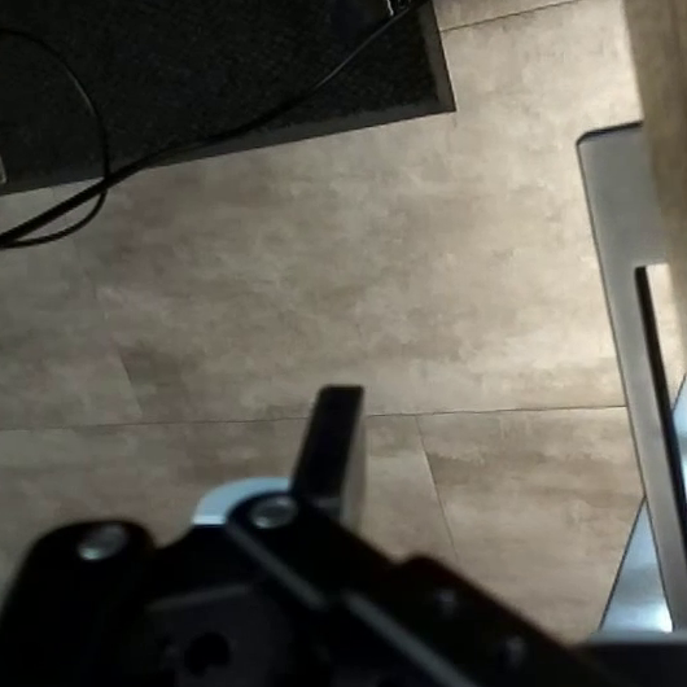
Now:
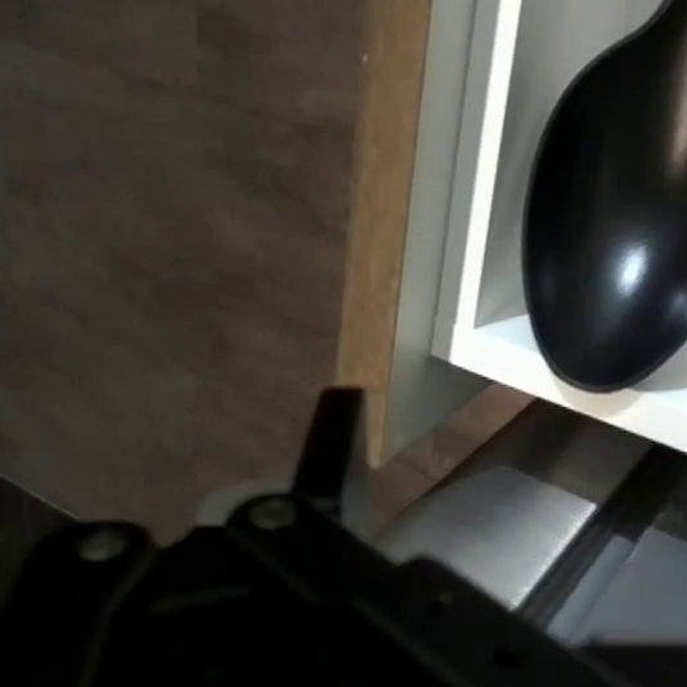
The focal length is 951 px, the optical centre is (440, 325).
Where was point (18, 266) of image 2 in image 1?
hidden
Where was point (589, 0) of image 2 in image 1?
hidden
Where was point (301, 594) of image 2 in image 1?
on the gripper
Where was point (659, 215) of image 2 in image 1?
out of view
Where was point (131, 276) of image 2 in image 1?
hidden
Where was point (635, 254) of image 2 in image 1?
out of view
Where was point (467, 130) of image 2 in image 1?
out of view
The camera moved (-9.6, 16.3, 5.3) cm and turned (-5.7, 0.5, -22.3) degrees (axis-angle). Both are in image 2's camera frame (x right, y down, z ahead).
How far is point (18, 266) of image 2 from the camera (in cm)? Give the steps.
Match in image 1: hidden, so can't triangulate
Estimated depth ≈ 172.6 cm
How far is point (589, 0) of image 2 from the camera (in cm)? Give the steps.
Match in image 1: hidden, so can't triangulate
Estimated depth ≈ 27.8 cm
